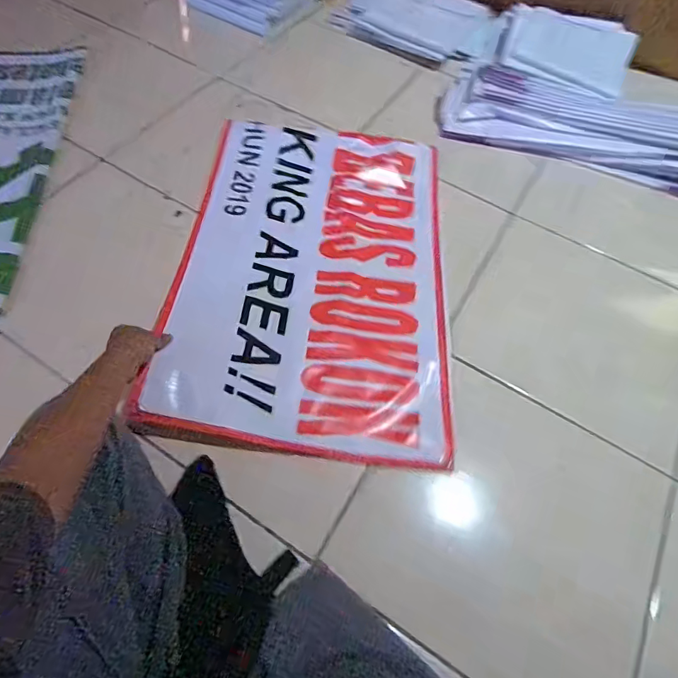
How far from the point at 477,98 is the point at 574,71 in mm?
239

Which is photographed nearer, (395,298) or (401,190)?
(395,298)

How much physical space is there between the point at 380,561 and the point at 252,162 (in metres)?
0.813

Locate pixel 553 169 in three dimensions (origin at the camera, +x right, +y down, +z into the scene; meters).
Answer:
(0.477, -0.382, 1.082)

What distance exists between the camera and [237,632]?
0.572 meters

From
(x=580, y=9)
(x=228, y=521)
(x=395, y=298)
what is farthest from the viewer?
(x=580, y=9)

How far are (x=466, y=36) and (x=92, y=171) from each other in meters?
1.178

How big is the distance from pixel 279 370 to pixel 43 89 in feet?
3.237

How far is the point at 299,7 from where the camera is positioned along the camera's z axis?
1.406 metres

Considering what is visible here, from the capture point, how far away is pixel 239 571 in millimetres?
621

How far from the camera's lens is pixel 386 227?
3.196 ft

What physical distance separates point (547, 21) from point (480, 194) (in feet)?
1.721

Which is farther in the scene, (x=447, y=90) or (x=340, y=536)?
(x=447, y=90)

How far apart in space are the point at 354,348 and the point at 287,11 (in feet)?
3.772

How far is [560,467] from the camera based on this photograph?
2.552ft

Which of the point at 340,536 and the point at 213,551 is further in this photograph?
the point at 340,536

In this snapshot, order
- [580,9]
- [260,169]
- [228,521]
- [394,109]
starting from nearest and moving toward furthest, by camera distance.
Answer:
[228,521], [260,169], [394,109], [580,9]

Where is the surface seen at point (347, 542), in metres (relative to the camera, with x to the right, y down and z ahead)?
(0.009, 0.278, 0.685)

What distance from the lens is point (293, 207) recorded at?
38.91 inches

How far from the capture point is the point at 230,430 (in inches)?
28.29

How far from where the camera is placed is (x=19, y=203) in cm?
95.1

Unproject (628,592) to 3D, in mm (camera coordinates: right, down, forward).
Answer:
(390, 341, 706)

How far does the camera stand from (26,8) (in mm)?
1525
